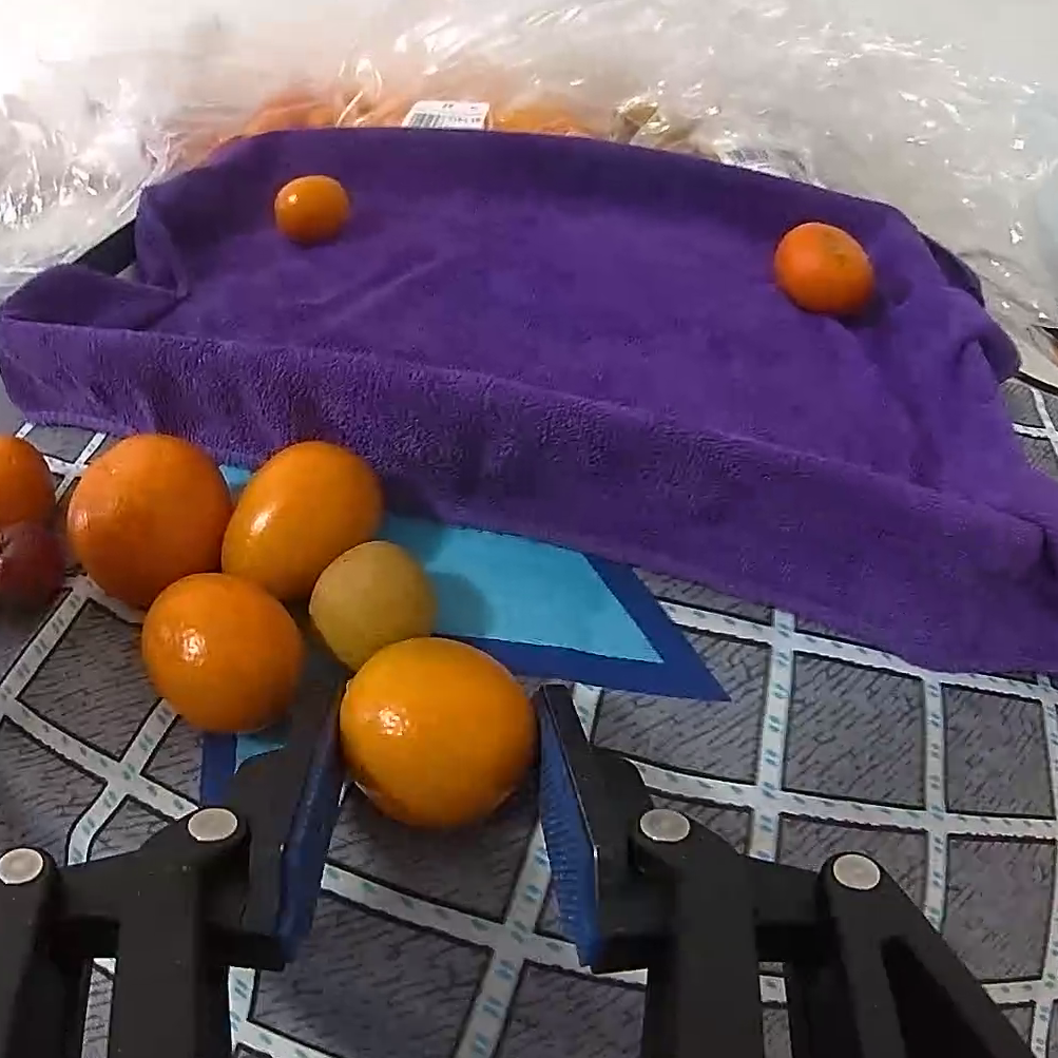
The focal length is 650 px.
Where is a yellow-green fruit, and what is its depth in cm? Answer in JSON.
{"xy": [374, 598], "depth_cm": 12.6}
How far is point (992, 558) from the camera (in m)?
0.105
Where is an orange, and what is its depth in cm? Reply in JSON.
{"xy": [439, 726], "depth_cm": 9.9}
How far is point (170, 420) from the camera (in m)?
0.175
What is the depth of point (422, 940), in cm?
9.9
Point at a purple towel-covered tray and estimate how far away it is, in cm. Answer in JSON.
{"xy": [557, 341], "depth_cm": 20.2}
